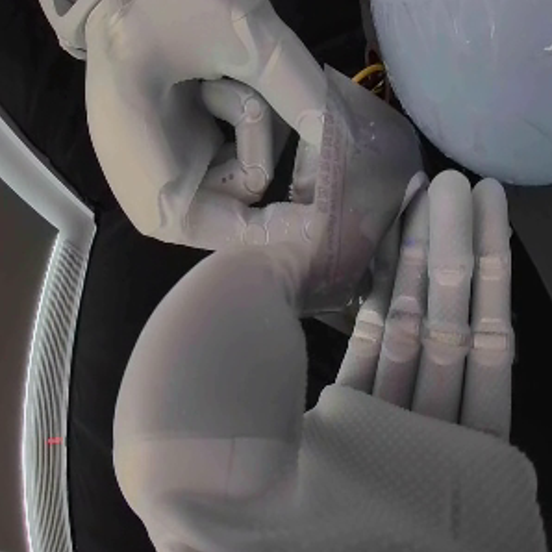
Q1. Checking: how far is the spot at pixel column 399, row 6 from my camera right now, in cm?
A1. 8.0 cm from the camera.

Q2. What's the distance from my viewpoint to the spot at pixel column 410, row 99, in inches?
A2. Roughly 4.4 in.

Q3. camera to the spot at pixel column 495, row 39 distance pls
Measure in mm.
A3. Its depth is about 51 mm.

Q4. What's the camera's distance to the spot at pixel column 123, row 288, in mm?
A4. Looks like 1028 mm.

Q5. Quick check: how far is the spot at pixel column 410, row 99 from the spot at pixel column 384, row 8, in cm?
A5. Roughly 4.3 cm in a straight line.

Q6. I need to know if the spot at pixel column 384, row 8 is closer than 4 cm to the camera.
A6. No

